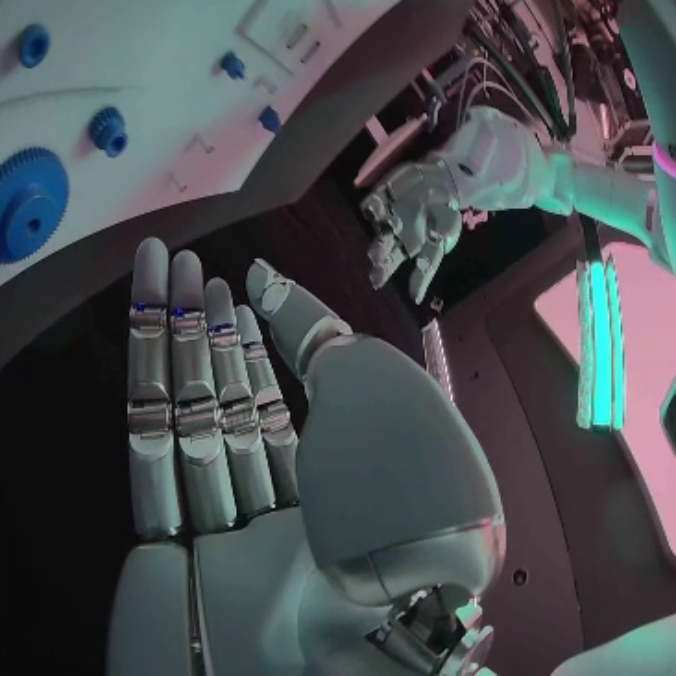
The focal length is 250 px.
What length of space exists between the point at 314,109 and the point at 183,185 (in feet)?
0.739

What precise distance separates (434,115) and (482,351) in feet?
6.104

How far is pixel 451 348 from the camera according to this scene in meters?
2.678

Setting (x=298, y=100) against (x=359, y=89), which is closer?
(x=298, y=100)

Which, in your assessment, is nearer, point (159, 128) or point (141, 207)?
point (159, 128)

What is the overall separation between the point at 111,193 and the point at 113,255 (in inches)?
3.72

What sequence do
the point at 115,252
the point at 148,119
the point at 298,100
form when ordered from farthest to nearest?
the point at 298,100
the point at 115,252
the point at 148,119

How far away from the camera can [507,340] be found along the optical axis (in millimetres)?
2185

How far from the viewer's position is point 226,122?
0.199 m

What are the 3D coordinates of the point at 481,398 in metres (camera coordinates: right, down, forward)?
(1.262, 0.402, 1.974)

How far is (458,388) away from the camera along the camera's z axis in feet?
7.296

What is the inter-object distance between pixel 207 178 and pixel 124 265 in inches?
5.24

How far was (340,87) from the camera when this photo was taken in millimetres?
319

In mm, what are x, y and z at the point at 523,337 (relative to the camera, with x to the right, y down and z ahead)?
(1801, -36, 2058)

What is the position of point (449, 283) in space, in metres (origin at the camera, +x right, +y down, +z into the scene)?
(1.455, -0.579, 3.072)

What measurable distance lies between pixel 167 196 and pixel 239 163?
0.373 feet

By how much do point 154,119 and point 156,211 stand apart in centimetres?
12.2

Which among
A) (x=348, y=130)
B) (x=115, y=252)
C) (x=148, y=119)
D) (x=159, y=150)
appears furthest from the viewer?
(x=348, y=130)

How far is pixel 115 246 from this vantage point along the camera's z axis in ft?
0.632

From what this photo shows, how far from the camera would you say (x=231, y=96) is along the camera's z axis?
0.175 meters

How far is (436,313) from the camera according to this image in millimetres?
3093

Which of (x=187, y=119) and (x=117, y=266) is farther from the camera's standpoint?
(x=117, y=266)

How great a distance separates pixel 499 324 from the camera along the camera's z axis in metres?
2.409
